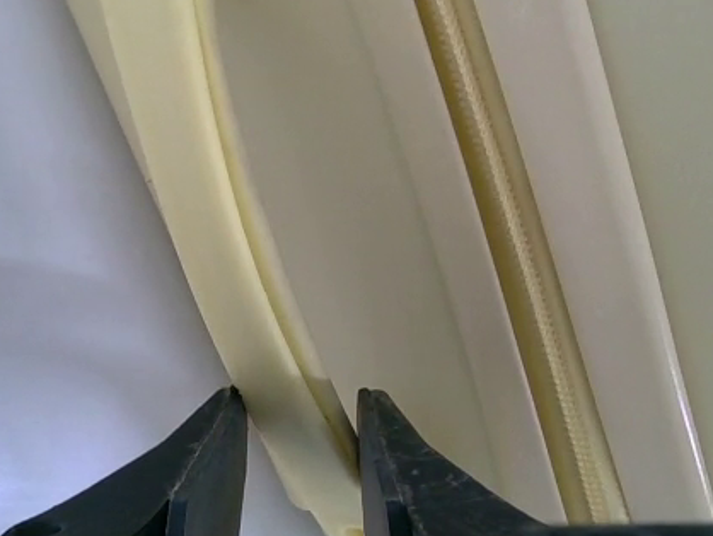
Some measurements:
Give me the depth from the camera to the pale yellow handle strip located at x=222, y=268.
130 mm
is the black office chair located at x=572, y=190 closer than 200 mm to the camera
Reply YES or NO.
I don't see any black office chair in this image.
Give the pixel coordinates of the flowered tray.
I can't see the flowered tray here.
